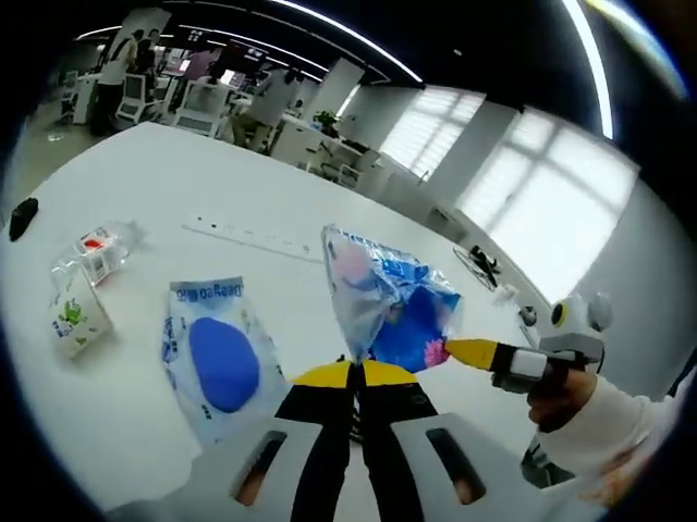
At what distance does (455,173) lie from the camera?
9.024ft

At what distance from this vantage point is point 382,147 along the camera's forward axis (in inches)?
170.09

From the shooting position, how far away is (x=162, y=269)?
0.23 m

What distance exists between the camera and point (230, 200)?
0.45m

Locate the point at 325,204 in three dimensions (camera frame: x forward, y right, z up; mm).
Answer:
(728, -101, 176)

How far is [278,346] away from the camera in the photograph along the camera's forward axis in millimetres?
268

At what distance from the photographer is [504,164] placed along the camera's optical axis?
7.126 ft

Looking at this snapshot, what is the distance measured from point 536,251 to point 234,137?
140.57 inches

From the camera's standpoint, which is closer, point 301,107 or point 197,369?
point 197,369

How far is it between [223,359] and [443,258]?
1021 millimetres

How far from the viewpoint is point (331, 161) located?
125.01 inches

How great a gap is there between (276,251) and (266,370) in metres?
0.24

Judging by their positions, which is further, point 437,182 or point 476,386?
point 437,182

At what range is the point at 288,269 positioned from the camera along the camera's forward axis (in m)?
0.40

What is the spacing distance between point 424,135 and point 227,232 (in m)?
3.95

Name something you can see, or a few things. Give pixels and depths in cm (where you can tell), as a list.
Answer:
- clear bottle (98,240)
- small printed carton (74,315)
- flat blue-and-white pouch (215,358): 19.4 cm
- crinkly blue plastic bag (383,302)
- bench (272,207): 53.3 cm

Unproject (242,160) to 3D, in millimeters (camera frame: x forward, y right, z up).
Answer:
(665, -389, 338)

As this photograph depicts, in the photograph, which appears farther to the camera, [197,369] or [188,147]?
[188,147]
